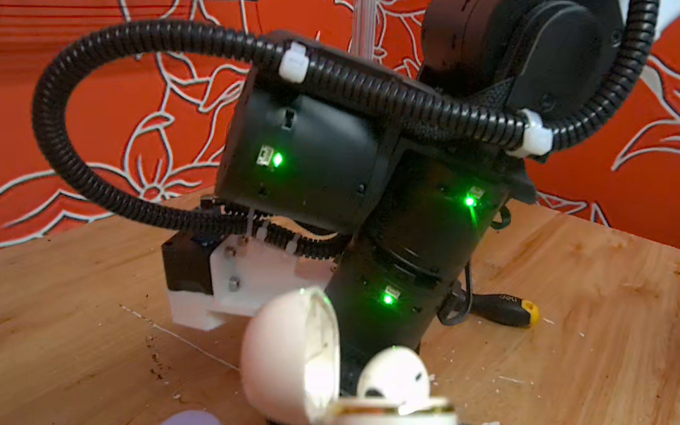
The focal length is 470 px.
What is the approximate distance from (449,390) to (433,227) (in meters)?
0.242

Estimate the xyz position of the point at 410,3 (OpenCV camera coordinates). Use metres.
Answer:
(0.142, -0.383, 0.896)

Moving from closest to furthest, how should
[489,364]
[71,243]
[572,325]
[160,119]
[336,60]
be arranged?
[336,60] → [489,364] → [572,325] → [71,243] → [160,119]

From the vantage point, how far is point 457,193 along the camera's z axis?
197mm

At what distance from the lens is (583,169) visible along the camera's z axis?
764mm

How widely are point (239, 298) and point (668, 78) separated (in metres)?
0.700

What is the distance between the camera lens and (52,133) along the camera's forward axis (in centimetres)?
18.1

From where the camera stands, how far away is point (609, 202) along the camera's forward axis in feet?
2.463

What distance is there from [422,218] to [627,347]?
371 millimetres

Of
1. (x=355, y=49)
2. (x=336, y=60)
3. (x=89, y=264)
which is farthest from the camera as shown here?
(x=355, y=49)

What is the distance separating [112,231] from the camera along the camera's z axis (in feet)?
2.063

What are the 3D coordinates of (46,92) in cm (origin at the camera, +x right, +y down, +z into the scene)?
(-10.1, -4.0, 17.3)

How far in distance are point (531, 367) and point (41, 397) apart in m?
0.402

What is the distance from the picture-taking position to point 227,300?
0.260 metres

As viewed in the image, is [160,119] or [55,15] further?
[160,119]

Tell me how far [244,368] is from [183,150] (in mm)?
715

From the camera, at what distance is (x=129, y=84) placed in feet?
2.195

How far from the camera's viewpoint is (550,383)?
0.407 meters

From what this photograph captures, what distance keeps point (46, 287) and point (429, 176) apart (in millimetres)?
471

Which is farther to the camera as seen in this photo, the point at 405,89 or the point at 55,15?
the point at 55,15

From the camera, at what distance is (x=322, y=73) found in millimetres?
164

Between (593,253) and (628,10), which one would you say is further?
(593,253)

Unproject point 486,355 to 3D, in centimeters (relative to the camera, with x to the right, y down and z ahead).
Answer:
(13.9, 12.4, 43.8)
